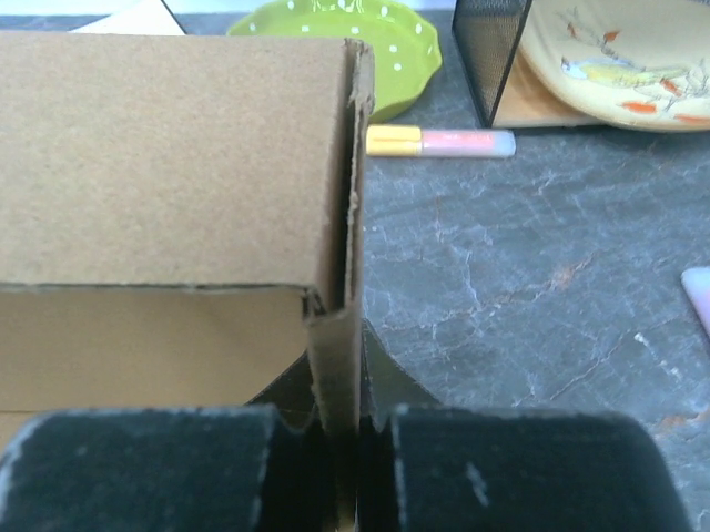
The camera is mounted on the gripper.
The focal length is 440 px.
How much more remote from the camera is the surface at <596, 353> than the surface at <193, 123> in millimetres? Depth difference is 174 millimetres.
Camera-to-surface at <316, 50> range in millimetres? Depth: 94 millimetres.
What's the as-the-crow-flies distance from the surface at <193, 123> to the surface at <209, 252> in millimetres? Best guess: 31 millimetres.
Tell me how far it is between the surface at <555, 34> and the surface at <256, 169>. Give it in millimetres. About 412 millimetres, straight-line.
Which is closer to where the photo was taken from, the surface at <611, 277> or the surface at <555, 34>? Pretty sure it's the surface at <611, 277>.
Camera distance of the surface at <256, 169> in millimetres? I'd estimate 71 millimetres.
